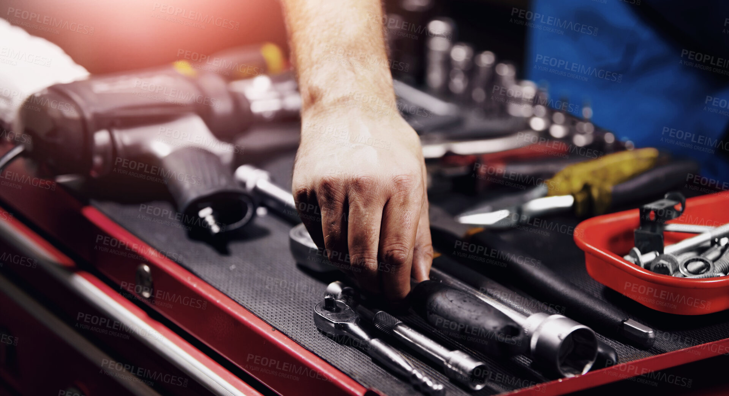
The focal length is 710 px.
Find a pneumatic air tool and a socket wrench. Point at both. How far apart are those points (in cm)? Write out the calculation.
Pneumatic air tool: at (164, 130), depth ≈ 64.5 cm
Socket wrench: at (539, 327), depth ≈ 40.8 cm
Gap across the image ≈ 31.5 cm
Depth gap = 64.5 - 40.8 = 23.7 cm
Straight-line distance = √(gap across the image² + depth gap²) = √(31.5² + 23.7²) = 39.4 cm
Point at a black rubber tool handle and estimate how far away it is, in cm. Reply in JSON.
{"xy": [530, 278], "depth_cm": 49.8}
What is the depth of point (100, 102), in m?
0.609
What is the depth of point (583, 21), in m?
0.871
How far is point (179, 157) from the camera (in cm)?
61.0
